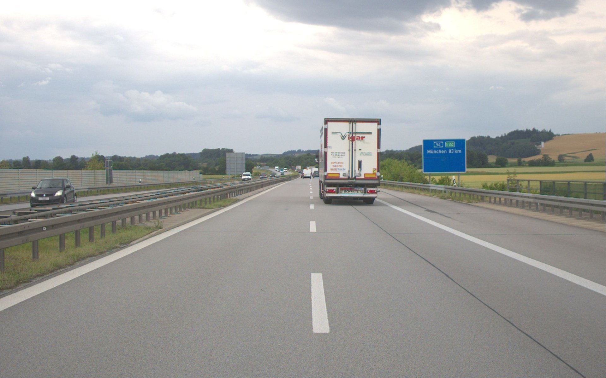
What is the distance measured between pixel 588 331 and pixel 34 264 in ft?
31.7

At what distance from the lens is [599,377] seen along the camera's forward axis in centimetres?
818

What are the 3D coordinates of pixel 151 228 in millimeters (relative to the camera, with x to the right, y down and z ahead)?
(-3603, 1050, 26059)

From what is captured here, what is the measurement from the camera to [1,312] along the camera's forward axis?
1168cm

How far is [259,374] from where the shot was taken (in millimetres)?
8359

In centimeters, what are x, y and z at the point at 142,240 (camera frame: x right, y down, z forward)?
(-343, 119, 2341)

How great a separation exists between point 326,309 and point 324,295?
1288mm

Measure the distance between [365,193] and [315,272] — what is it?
106ft

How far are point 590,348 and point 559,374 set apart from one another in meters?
1.45

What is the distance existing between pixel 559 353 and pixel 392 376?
1790mm

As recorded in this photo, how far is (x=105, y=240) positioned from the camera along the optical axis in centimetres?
2298

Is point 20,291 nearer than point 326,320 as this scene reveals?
No

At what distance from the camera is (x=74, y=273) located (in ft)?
52.7

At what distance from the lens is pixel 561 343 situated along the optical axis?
9924 mm

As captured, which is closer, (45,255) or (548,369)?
(548,369)

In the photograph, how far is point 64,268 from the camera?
1659 cm

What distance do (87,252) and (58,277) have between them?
4.00 meters

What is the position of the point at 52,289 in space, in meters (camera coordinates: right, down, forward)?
(-3.20, 1.34, 13.97)

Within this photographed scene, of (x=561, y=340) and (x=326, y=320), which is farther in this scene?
(x=326, y=320)

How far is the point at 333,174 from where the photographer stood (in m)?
48.5

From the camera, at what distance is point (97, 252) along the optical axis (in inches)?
766

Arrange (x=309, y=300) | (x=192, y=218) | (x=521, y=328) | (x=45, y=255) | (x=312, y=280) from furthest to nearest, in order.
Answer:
(x=192, y=218)
(x=45, y=255)
(x=312, y=280)
(x=309, y=300)
(x=521, y=328)

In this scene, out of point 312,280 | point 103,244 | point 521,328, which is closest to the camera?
point 521,328
